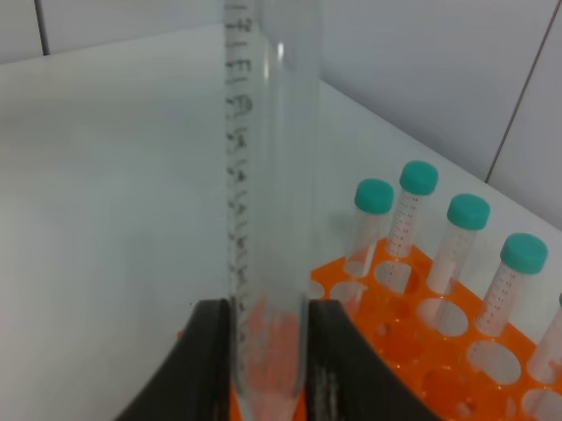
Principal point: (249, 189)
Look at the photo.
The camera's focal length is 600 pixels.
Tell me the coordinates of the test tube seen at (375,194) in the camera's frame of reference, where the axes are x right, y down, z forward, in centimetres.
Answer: 7.1, 0.3, 33.6
